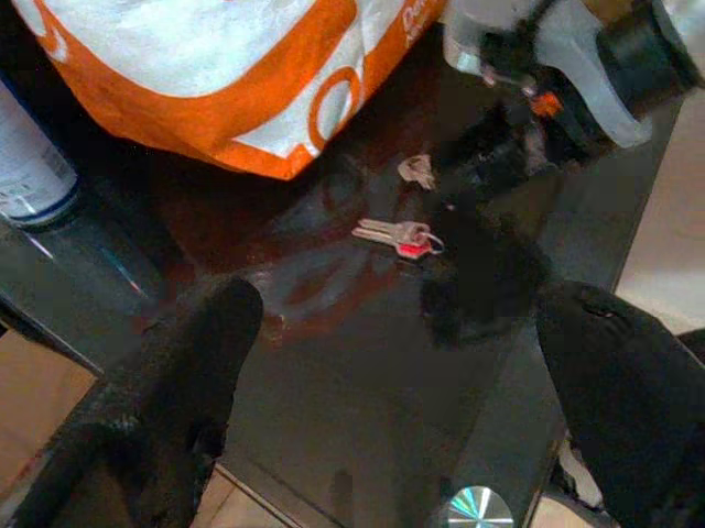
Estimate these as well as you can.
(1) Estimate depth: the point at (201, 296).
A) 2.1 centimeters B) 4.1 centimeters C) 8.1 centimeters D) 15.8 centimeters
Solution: C)
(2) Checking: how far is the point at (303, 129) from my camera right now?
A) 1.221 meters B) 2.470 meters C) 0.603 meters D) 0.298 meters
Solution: D)
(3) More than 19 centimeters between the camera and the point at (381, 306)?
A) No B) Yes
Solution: B)
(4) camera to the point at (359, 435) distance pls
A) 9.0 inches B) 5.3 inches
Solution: A)
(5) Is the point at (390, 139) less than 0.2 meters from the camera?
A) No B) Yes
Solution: A)
